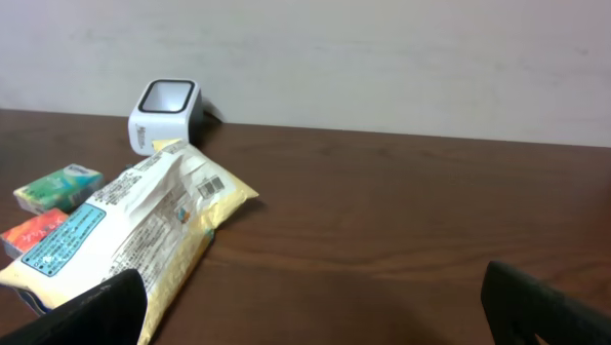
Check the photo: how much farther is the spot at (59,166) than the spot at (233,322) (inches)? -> 8.1
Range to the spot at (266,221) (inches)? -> 15.0
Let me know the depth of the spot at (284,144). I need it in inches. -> 21.8
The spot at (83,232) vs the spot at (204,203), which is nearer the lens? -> spot at (83,232)
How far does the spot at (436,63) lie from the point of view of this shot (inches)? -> 21.2
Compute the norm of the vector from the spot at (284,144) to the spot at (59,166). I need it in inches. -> 13.0
